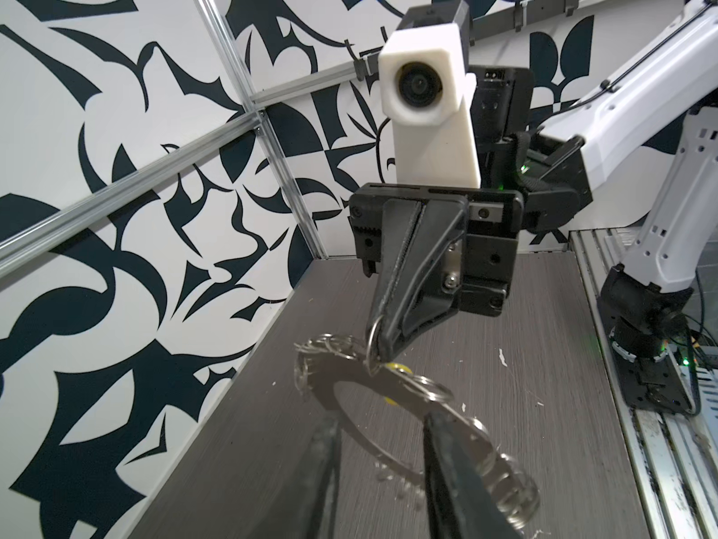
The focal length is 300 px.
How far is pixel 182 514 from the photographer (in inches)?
20.45

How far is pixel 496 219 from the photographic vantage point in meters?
0.164

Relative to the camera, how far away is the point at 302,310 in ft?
2.646

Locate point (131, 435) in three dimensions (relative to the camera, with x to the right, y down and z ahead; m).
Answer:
(-0.393, 0.269, 0.564)

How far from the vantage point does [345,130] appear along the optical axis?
737 millimetres

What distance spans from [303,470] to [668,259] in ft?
1.527

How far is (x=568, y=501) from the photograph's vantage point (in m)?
0.360

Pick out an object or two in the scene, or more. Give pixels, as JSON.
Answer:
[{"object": "keyring", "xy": [348, 374]}]

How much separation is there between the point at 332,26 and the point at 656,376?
805mm

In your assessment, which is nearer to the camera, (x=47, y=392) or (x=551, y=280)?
(x=47, y=392)

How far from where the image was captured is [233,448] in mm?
576

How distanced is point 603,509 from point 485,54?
682mm

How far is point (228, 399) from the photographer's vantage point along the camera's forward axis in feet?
2.184

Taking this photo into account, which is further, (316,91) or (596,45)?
(316,91)

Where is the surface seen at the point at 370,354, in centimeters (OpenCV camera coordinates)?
(0.5, 3.2, 12.3)

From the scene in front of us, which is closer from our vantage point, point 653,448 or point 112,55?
point 653,448

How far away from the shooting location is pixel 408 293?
129 millimetres

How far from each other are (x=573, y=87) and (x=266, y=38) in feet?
2.138
